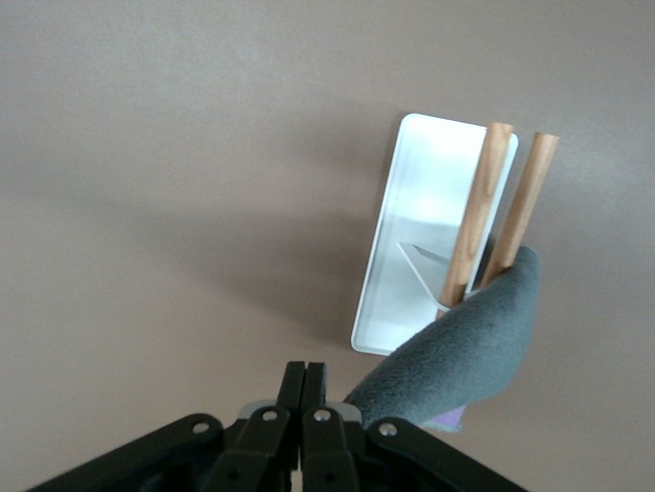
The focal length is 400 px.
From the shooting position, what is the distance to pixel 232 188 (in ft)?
1.203

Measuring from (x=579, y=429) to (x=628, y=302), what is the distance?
0.170 meters

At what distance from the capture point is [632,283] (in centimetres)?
40.8

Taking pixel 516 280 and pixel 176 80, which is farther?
pixel 176 80

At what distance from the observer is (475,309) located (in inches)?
9.91

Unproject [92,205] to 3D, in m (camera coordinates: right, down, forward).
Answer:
(-0.223, -0.042, 0.369)

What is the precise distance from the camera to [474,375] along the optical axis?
239 millimetres

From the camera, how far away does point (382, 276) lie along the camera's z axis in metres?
0.394

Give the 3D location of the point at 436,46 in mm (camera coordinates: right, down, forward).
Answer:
(89, -171, 332)

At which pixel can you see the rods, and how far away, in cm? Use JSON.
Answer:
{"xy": [480, 204], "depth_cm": 24.4}

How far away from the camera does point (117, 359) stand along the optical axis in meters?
0.424

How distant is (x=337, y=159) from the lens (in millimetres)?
360

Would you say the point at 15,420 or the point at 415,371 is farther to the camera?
the point at 15,420

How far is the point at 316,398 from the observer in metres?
0.133

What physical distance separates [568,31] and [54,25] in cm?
42.4

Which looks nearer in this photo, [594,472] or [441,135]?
[441,135]

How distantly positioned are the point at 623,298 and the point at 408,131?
0.964 feet

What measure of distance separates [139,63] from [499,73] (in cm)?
30.7

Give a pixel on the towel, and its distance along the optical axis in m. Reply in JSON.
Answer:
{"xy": [461, 349], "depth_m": 0.231}
